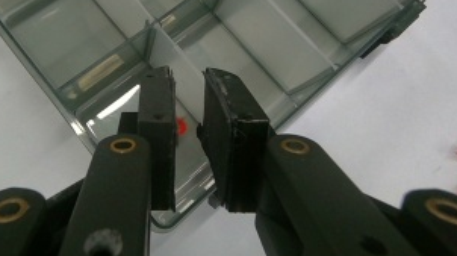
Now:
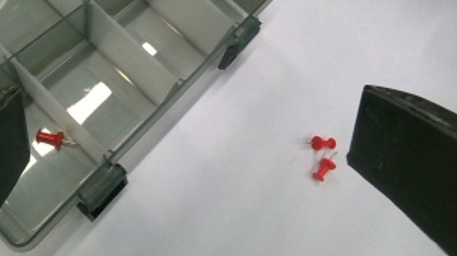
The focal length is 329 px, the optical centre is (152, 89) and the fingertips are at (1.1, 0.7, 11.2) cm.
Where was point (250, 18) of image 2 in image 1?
[414, 1]
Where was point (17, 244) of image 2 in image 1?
[162, 226]
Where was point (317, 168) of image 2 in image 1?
out of view
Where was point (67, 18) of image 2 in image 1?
out of view
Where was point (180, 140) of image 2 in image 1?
[309, 131]
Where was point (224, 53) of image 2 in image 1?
[377, 39]
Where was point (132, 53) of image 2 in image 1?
[274, 29]
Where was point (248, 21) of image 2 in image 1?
[412, 4]
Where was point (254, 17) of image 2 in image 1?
[418, 0]
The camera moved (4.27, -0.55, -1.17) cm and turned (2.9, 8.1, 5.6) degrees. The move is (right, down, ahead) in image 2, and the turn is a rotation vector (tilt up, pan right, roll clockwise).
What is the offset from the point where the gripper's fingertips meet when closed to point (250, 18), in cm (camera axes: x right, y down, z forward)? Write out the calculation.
Match in image 1: (414, 1)
Lens distortion: small
Without the rotation = (414, 1) rotated by (-2.9, -8.1, -5.6) degrees = (335, 5)
Shift in x = 335 − 250 = 85 px
Pixels from centre = 335 − 152 = 183 px
Depth = (focal length × move right − pixels from centre × move ahead) ÷ shift = (329 × 4.27 − 183 × (-1.17)) ÷ 85 = (1404.83 − (-214.11)) ÷ 85 = 1618.94 ÷ 85 = 19.0 cm
Right of the camera = (x − centre x) × depth ÷ focal length = (250 − 152) × 19.0 ÷ 329 = 5.7 cm
Down from the camera = (y − centre y) × depth ÷ focal length = (18 − 89) × 19.0 ÷ 329 = -4.1 cm
From the fingertips = (right, down, depth) − fingertips = (5.7, -4.1, 19.0) − (1.1, 0.7, 11.2) = (4.6, -4.8, 7.8) cm
Would closing now pinch that exact spot? no
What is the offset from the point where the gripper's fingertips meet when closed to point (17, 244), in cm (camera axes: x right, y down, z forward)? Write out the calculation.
Match in image 1: (162, 226)
Lens distortion: small
Without the rotation = (162, 226) rotated by (-2.9, -8.1, -5.6) degrees = (130, 247)
Shift in x = 130 − 17 = 113 px
Pixels from centre = 130 − 152 = -22 px
Depth = (focal length × move right − pixels from centre × move ahead) ÷ shift = (329 × 4.27 − (-22) × (-1.17)) ÷ 113 = (1404.83 − 25.74) ÷ 113 = 1379.09 ÷ 113 = 12.2 cm
Right of the camera = (x − centre x) × depth ÷ focal length = (17 − 152) × 12.2 ÷ 329 = -5.0 cm
Down from the camera = (y − centre y) × depth ÷ focal length = (244 − 89) × 12.2 ÷ 329 = 5.7 cm
From the fingertips = (right, down, depth) − fingertips = (-5.0, 5.7, 12.2) − (1.1, 0.7, 11.2) = (-6.1, 5.0, 1.0) cm
Would closing now pinch that exact spot? no
